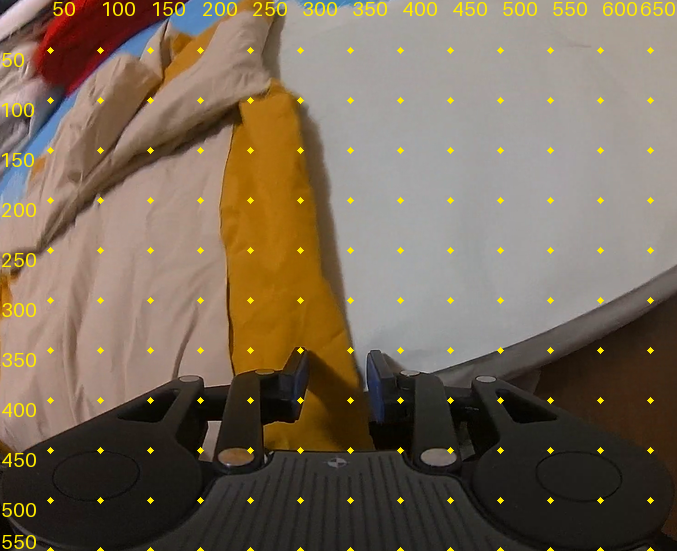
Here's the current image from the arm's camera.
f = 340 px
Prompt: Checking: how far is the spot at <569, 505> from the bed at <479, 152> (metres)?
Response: 0.202 meters

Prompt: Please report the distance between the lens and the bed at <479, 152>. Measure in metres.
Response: 0.195 meters

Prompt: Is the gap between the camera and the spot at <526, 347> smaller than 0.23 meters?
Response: Yes

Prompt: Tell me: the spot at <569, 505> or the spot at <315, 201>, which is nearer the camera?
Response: The spot at <569, 505>

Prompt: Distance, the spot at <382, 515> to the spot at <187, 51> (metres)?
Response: 0.501 meters

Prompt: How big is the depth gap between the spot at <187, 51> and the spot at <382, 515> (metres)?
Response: 0.311 meters

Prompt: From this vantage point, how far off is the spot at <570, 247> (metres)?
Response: 0.157 meters

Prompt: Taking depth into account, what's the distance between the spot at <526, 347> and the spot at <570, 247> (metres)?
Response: 0.061 meters

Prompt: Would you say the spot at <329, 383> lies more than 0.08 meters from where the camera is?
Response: Yes

